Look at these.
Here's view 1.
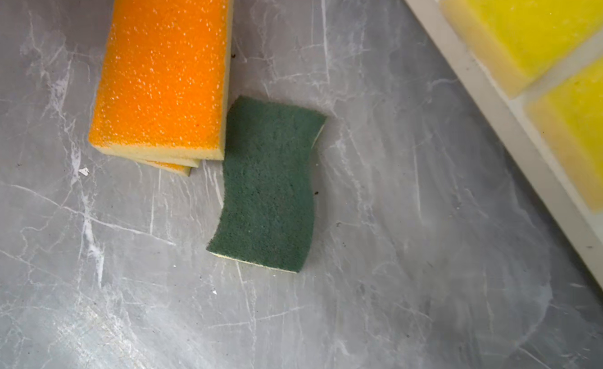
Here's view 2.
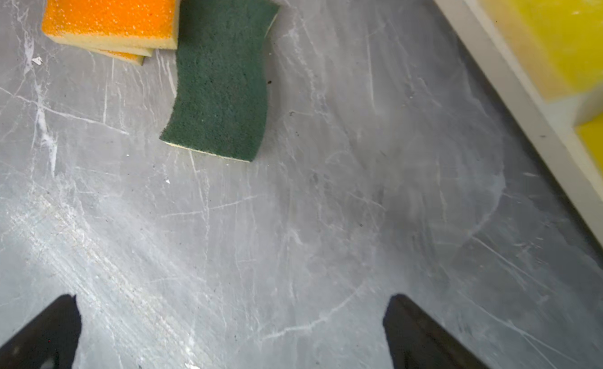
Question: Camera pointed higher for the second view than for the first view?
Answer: no

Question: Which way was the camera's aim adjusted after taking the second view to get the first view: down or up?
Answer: up

